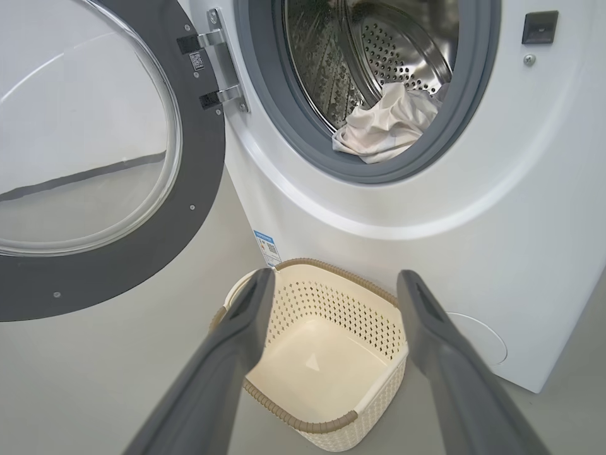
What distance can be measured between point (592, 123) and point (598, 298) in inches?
16.72

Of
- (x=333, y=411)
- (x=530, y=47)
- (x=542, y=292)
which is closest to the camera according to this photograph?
(x=530, y=47)

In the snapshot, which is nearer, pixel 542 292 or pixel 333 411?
pixel 542 292

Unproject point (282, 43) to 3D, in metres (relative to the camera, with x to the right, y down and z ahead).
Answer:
(-0.028, -0.252, 0.415)

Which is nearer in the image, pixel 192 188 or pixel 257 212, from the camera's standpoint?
pixel 192 188

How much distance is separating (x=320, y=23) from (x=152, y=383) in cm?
68.6

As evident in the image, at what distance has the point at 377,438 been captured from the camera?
0.388m

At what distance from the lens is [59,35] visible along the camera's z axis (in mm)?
324

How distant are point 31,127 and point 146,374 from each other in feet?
1.442

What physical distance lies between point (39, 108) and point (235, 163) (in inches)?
10.62

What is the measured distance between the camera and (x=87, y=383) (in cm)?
58.0

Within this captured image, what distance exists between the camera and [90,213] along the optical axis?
16.18 inches

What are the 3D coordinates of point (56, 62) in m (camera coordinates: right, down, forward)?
(-0.266, -0.178, 0.332)

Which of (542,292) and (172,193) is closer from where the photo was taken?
(542,292)

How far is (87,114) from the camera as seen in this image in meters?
0.370

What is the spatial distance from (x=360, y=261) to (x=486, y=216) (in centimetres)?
20.7

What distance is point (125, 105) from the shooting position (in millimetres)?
388

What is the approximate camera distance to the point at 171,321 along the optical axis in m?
0.658

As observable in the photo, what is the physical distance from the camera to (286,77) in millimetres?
435

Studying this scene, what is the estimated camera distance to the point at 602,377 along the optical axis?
366 millimetres

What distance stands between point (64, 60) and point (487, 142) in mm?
446

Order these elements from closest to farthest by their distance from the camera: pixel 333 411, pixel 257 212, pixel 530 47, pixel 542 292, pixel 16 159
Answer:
pixel 530 47 < pixel 542 292 < pixel 16 159 < pixel 333 411 < pixel 257 212

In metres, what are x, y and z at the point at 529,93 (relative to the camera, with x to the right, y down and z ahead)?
(0.175, -0.104, 0.218)
